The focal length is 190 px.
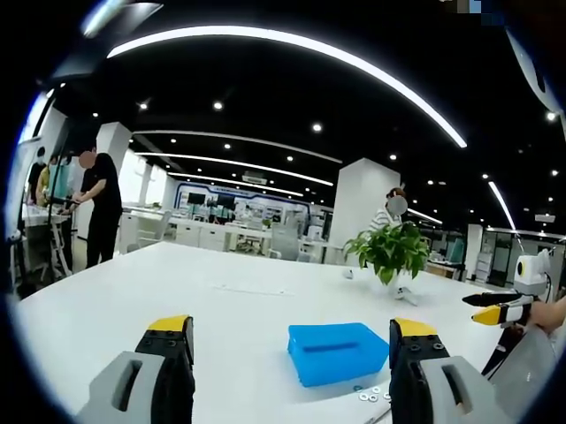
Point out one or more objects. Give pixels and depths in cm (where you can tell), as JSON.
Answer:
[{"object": "washers", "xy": [373, 397]}, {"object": "container", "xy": [337, 352], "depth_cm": 30.9}]

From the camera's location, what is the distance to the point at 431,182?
322.4 centimetres

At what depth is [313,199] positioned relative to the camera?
527.7 cm

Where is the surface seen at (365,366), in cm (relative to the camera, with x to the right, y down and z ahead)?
(11.8, 22.5, 23.1)

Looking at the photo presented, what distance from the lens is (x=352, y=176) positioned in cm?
347.0

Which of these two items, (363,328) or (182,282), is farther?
(182,282)

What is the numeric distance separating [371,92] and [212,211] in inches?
188.54

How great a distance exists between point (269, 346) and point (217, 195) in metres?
5.32

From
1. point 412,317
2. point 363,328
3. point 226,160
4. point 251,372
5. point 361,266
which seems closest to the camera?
point 251,372

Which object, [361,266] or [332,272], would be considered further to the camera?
[332,272]

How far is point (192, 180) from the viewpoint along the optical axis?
502.9 cm

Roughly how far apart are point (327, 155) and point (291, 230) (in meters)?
2.05

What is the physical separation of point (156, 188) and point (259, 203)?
365.4 centimetres

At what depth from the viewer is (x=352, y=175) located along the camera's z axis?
3.45 metres

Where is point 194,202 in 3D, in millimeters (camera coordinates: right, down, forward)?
(-2924, -802, 4856)

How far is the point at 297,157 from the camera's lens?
4290 millimetres

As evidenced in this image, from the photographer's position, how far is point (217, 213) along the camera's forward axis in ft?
16.35

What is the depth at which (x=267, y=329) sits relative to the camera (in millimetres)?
369
